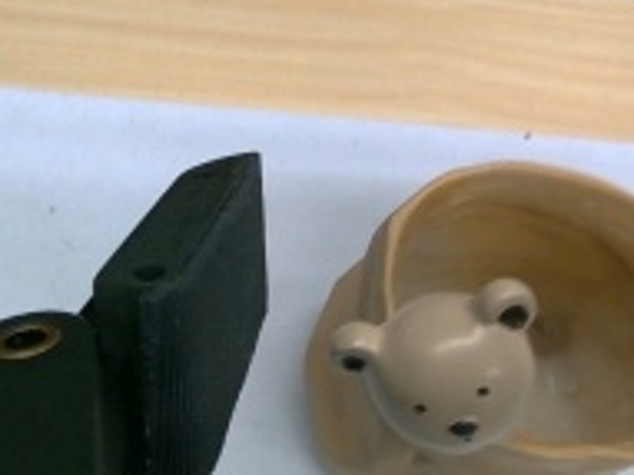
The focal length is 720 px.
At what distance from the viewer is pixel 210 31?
290mm

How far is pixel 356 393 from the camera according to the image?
0.165 m

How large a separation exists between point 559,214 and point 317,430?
9.0cm

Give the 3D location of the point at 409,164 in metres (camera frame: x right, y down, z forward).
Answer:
(0.033, -0.026, 0.249)

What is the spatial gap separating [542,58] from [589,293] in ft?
0.497

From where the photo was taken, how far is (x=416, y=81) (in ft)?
0.953

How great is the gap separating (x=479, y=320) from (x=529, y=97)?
7.87 inches

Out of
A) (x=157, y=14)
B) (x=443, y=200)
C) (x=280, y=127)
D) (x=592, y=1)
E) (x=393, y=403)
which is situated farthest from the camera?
(x=592, y=1)

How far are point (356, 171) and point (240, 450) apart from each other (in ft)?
0.318

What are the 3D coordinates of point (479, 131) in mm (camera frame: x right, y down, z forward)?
(60, -39, 258)

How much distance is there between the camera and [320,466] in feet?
0.672

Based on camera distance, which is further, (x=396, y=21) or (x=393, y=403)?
(x=396, y=21)

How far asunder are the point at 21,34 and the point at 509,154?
7.37 inches

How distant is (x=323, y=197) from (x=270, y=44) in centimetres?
8.4

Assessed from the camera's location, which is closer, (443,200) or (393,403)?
(393,403)

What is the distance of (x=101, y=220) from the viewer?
23.0cm

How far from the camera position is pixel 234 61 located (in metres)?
0.285

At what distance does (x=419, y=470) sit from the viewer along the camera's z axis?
0.518ft

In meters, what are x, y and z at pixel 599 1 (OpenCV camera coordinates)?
(0.133, -0.111, 0.321)

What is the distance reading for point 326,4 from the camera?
30.2 cm

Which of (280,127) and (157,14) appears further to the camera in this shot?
(157,14)

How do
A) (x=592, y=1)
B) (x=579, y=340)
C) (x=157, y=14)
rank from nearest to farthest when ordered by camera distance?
(x=579, y=340) → (x=157, y=14) → (x=592, y=1)

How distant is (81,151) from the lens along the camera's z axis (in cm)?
23.9
